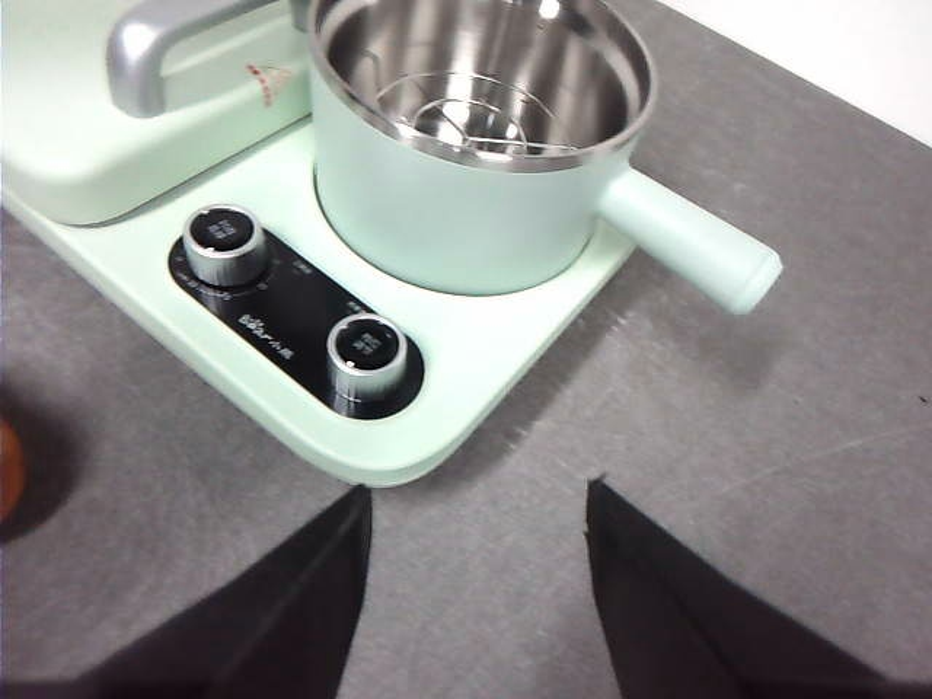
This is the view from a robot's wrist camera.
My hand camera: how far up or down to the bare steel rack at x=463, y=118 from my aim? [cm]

up 5.9

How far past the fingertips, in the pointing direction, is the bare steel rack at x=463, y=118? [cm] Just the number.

27.1

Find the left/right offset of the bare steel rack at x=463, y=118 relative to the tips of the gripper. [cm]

left 0.8

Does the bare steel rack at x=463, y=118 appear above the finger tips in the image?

yes

